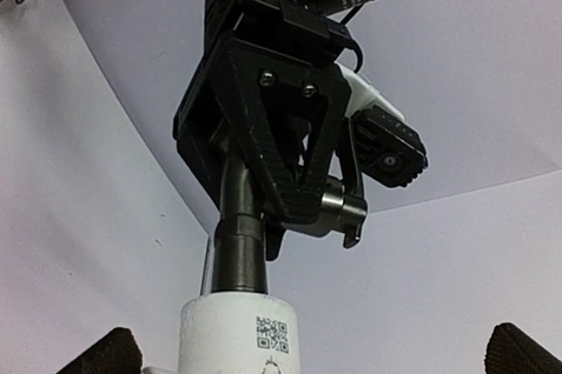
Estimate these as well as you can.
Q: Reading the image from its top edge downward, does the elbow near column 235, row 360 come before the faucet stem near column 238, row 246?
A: no
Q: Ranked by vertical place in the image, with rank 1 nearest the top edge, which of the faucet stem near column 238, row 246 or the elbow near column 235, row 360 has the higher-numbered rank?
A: the elbow
